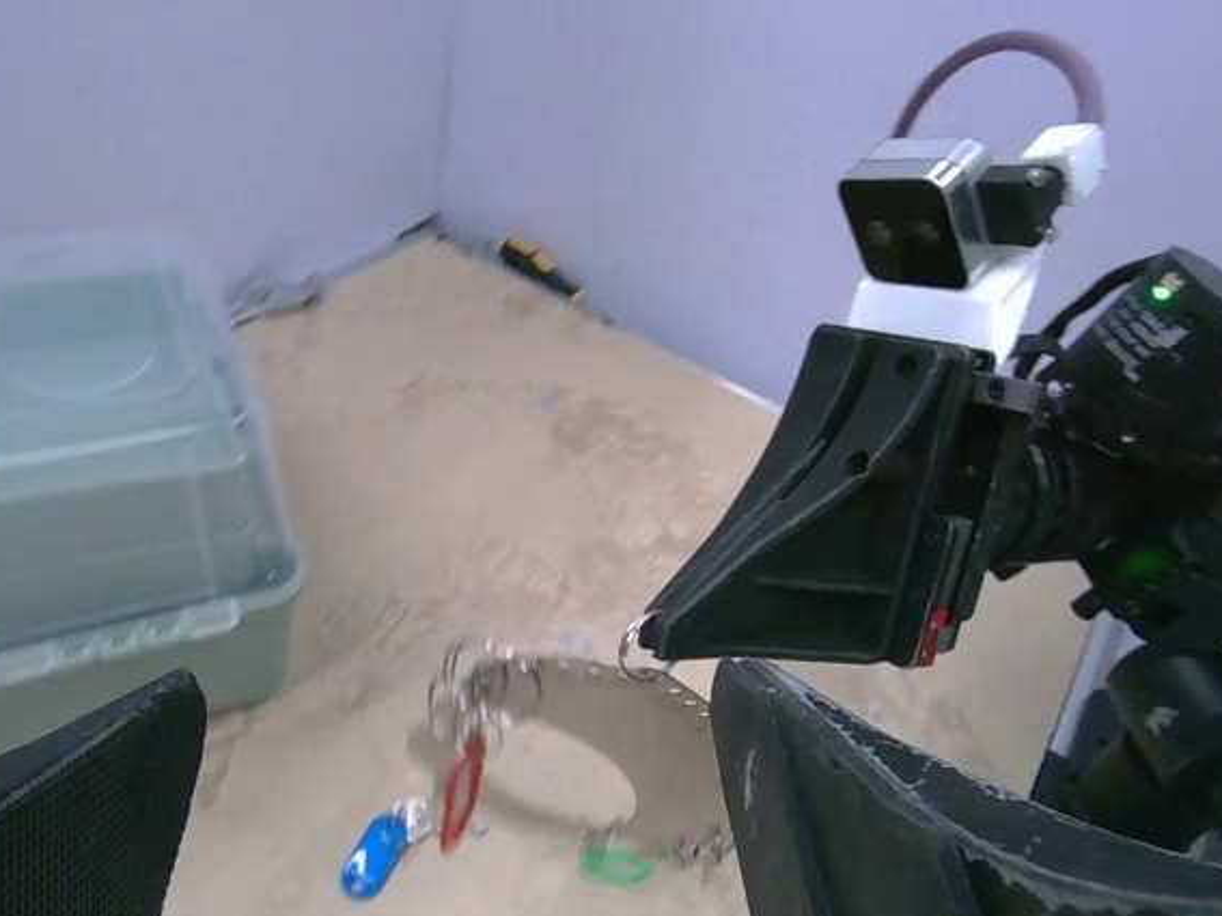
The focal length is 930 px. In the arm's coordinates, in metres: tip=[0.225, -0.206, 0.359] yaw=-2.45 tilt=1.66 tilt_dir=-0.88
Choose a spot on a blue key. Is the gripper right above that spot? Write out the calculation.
Blue key: pixel (382, 845)
Where the gripper would land: below the image
Error right in the image: about -0.024 m
Error up in the image: about 0.148 m
Image right, in the arm's axes = (cos(yaw), sin(yaw)) = (cos(-2.45), sin(-2.45)) = (-0.770, -0.638)
Image up, in the arm's axes = (-sin(yaw), cos(yaw)) = (0.638, -0.770)
Move = error right * image right + error up * image up = -0.024 * (-0.770, -0.638) + 0.148 * (0.638, -0.770) = (0.113, -0.099) m
Target = tip + move = (0.225, -0.206) + (0.113, -0.099) = (0.338, -0.305) m
Distance to move = sqrt(0.113^2 + (-0.099)^2) = 0.150 m
Lined up (within 0.02 m)? 0.150 >= 0.02, so no
